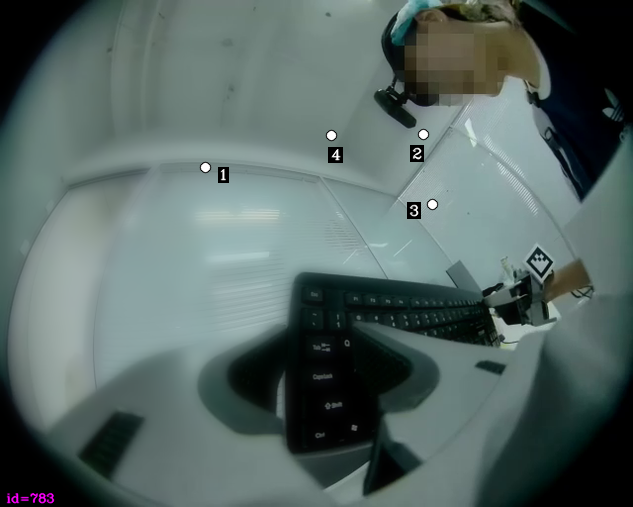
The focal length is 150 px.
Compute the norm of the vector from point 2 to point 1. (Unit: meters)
2.35 m.
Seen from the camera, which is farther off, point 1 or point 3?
Point 3.
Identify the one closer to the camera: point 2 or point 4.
Point 2.
